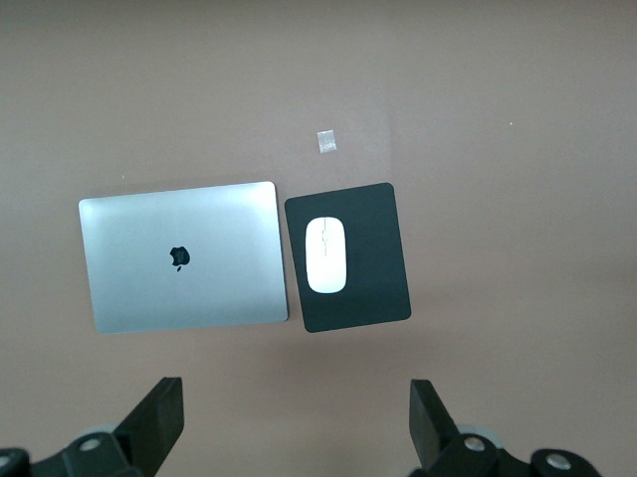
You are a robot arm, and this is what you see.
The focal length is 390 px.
What distance separates point x=496, y=437 from the camera? Answer: About 22.9in
Does point x=446, y=245 sit beyond the 10in mark from the camera? (yes/no) Answer: Yes
Tell me the distance from the viewpoint to point x=132, y=308. Answer: About 23.3in
Work out how far point x=128, y=105 is from the camera's viewpoint. Answer: About 22.4in
How far back from the lens is point x=489, y=124? Answer: About 21.5in
